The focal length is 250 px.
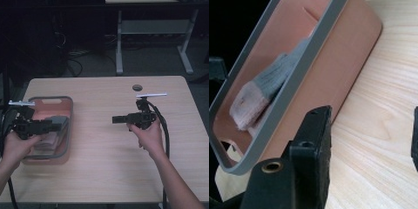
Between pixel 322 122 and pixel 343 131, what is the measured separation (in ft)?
0.705

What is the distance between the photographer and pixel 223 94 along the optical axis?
16.28 inches

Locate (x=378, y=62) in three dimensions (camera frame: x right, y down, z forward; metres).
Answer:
(0.081, -0.053, 0.303)

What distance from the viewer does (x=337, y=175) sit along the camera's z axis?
0.918 feet

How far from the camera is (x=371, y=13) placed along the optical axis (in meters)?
0.304

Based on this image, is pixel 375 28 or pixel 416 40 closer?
pixel 416 40

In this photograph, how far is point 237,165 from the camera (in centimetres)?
26.5

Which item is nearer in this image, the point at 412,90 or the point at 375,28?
the point at 412,90

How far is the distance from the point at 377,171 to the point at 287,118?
4.35 inches

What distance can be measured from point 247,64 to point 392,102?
0.258 meters

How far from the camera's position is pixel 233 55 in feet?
3.151

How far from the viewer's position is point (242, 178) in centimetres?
44.0

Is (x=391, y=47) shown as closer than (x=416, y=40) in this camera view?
No

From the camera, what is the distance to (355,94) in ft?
1.020

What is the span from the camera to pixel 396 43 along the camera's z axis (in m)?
0.291

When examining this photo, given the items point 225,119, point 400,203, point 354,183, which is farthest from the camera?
point 225,119

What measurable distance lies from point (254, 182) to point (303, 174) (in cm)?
1.5

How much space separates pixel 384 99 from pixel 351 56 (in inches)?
2.72

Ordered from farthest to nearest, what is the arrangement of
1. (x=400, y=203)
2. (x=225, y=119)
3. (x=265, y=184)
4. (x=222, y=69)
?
(x=225, y=119)
(x=222, y=69)
(x=400, y=203)
(x=265, y=184)

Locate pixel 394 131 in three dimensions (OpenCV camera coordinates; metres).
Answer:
(0.083, 0.028, 0.244)

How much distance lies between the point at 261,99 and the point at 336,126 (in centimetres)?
9.6

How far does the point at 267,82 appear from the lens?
31.9cm

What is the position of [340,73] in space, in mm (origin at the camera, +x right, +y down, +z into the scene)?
(34, -37, 299)
